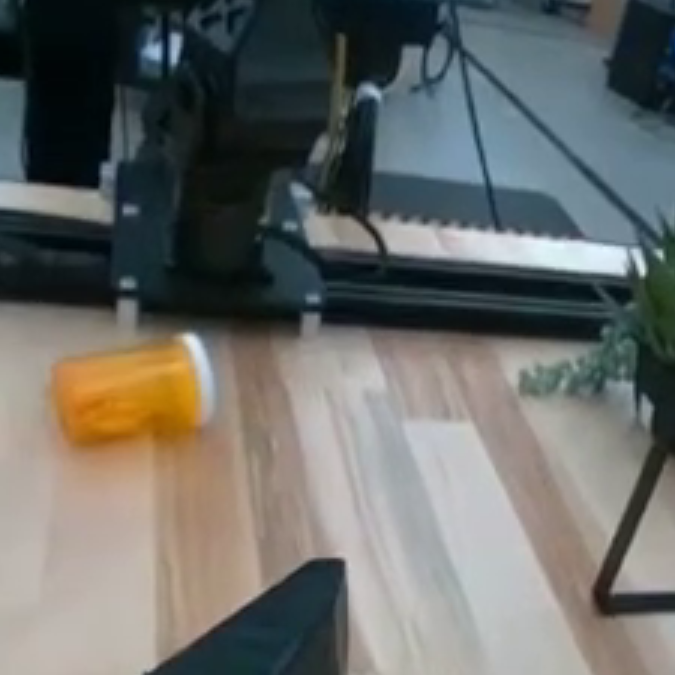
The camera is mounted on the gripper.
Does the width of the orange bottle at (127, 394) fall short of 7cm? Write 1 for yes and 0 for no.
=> 1
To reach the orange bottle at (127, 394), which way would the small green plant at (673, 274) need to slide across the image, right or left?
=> left
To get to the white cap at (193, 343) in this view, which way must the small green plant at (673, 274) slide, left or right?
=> left
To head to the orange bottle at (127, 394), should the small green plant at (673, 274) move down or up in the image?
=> down
